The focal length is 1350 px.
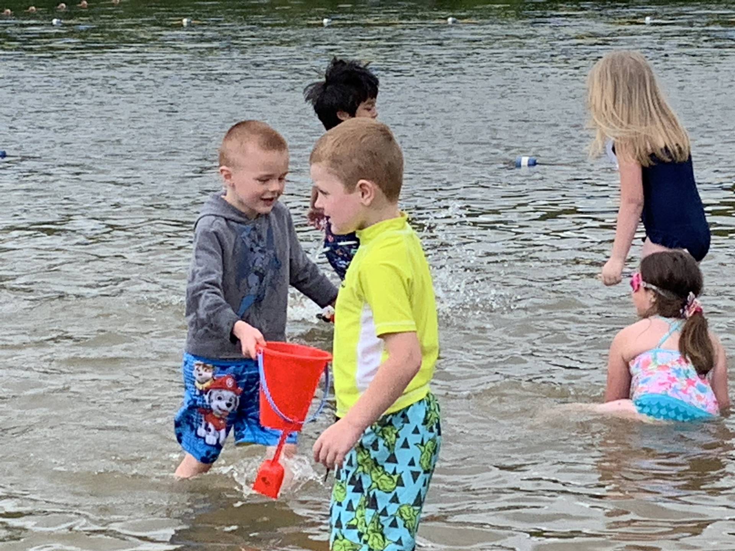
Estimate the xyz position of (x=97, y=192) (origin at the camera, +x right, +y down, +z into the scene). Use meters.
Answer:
(-2.43, -0.75, 12.12)

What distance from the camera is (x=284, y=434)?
163 inches

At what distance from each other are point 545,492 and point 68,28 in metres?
27.3

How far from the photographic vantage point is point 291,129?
15727 millimetres

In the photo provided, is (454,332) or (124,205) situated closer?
(454,332)

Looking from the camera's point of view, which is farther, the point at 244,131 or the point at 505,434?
the point at 505,434

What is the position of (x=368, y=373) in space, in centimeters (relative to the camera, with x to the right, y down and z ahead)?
(0, 27, 369)

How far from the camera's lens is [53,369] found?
706 cm

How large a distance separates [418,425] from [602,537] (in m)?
1.34

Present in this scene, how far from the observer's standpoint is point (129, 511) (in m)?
5.16

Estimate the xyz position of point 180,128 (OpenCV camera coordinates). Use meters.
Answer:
(-2.24, -1.76, 16.12)

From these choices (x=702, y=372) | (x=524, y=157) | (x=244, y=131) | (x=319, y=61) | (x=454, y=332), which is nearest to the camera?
(x=244, y=131)

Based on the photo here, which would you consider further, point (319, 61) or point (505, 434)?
point (319, 61)

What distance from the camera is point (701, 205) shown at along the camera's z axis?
6.22m

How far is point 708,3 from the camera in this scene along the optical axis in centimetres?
3231

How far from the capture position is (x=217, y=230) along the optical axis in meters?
4.80

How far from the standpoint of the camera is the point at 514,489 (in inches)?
207

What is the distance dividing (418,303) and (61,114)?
48.0 feet

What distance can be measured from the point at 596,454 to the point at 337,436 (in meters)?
2.39

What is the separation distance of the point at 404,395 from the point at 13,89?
17.6 m

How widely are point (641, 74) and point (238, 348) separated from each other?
238 centimetres

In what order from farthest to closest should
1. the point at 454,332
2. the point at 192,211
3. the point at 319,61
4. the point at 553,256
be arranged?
the point at 319,61 → the point at 192,211 → the point at 553,256 → the point at 454,332

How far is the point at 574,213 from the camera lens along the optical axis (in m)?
10.8
